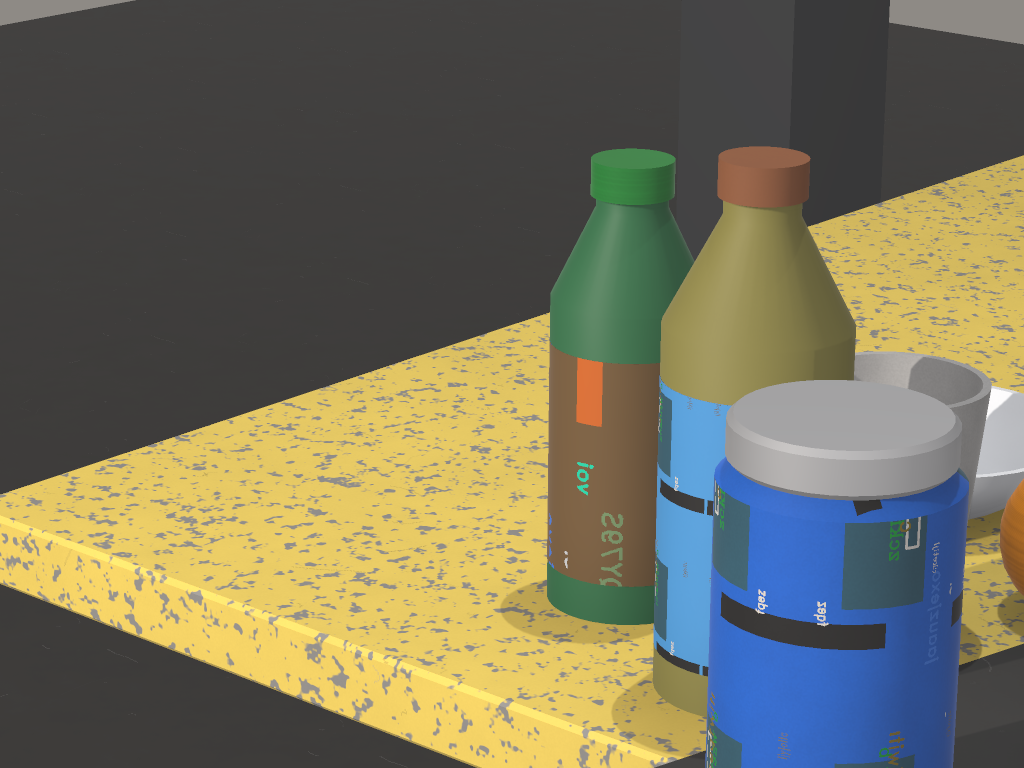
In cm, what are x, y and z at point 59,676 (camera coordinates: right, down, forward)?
(-47.3, 30.6, 314.2)

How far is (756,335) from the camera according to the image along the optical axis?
3.185 ft

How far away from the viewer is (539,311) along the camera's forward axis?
440.9cm

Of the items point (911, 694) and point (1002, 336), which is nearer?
point (911, 694)

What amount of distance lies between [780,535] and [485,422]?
0.45 metres

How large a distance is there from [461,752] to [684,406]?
0.15m

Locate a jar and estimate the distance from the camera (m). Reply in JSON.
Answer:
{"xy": [836, 579], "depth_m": 0.863}

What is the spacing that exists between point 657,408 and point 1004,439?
0.23m

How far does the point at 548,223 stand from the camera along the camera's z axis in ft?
16.01

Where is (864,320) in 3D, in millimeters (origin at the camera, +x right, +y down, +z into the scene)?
(170, -31, 1453)

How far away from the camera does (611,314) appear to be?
1.05 meters

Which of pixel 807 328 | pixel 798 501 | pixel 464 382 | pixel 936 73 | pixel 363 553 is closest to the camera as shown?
pixel 798 501

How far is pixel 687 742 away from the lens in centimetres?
99.5

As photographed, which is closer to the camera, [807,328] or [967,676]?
[807,328]

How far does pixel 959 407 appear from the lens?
1.03 m

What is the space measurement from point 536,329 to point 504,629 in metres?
0.37

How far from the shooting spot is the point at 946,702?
89.3cm

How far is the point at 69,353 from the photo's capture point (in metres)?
4.20
